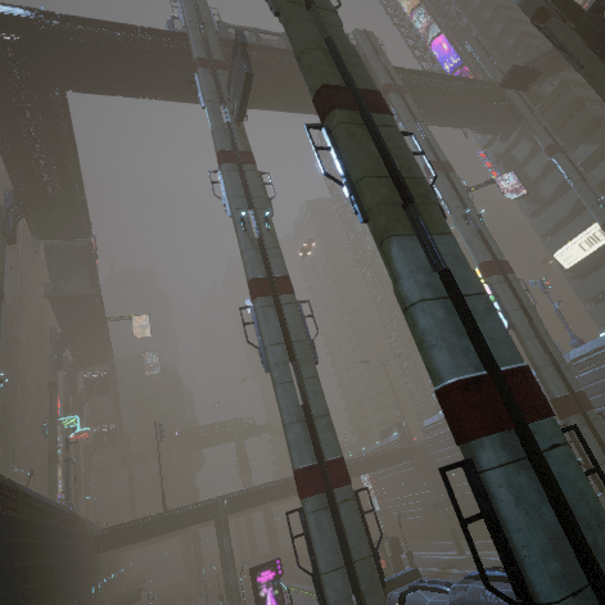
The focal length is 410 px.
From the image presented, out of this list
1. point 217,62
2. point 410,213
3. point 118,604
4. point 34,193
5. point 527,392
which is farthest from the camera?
point 118,604

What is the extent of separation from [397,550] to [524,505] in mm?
38830

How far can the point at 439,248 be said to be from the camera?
980cm

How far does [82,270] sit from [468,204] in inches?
1694

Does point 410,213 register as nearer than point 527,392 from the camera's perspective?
No

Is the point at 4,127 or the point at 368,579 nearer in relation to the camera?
the point at 368,579

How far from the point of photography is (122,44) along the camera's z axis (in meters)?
29.7

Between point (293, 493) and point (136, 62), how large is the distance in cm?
4644

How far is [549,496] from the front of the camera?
24.1ft

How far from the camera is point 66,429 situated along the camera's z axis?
60.7m

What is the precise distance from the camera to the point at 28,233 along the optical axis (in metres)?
72.8

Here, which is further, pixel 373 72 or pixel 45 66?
pixel 373 72

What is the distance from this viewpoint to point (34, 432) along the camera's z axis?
70434 millimetres

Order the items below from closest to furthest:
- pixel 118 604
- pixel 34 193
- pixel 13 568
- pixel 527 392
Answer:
pixel 527 392 → pixel 13 568 → pixel 34 193 → pixel 118 604

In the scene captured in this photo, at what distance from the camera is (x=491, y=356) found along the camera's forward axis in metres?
8.36

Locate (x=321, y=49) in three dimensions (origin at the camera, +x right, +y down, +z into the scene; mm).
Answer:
(617, -7984, 12691)

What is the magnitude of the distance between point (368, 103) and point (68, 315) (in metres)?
53.6

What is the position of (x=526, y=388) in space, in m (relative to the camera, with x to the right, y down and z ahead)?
(4.54, 1.73, 8.36)

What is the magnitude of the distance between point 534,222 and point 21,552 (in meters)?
54.7

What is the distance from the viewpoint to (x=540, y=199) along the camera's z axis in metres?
48.0

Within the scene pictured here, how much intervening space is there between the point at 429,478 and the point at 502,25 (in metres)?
58.4

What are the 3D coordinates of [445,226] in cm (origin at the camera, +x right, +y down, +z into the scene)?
(360, -193, 1026)

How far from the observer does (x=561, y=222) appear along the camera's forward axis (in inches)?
1846
